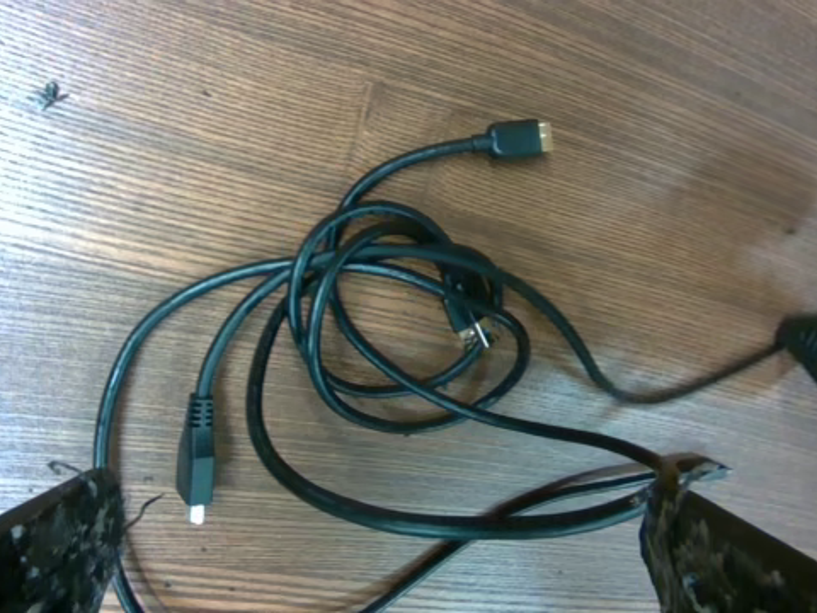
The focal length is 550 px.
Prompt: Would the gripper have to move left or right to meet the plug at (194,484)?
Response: left

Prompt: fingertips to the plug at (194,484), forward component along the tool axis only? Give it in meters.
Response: approximately 0.098 meters

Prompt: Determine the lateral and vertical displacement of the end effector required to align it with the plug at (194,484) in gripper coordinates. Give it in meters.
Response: left: 0.079 meters / down: 0.090 meters

